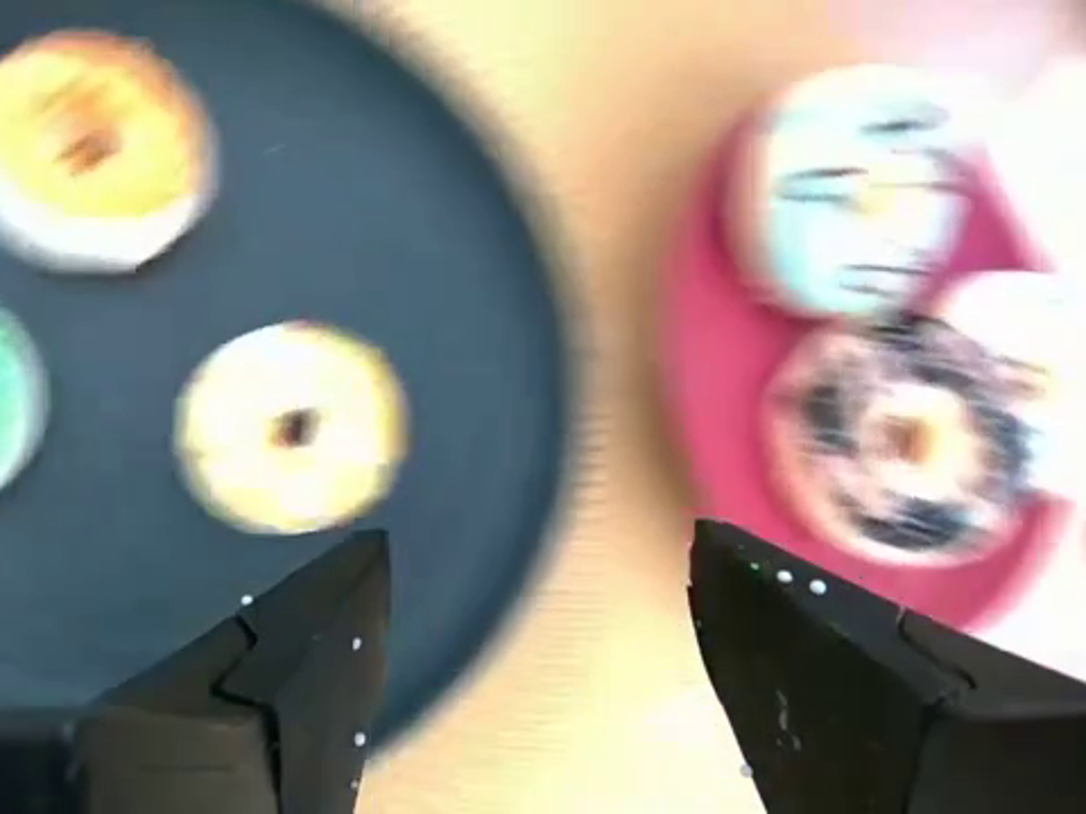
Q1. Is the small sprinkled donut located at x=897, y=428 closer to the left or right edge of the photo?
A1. Right

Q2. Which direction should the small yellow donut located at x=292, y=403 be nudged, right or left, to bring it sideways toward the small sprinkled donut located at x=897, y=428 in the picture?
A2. Right

